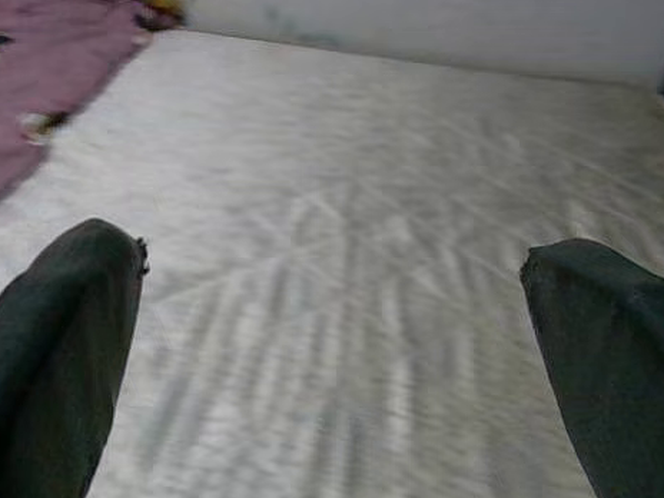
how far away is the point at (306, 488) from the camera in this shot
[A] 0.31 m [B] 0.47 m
B

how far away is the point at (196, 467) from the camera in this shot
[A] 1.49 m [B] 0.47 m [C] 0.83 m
B

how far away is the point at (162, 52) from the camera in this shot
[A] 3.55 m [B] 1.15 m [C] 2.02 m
B

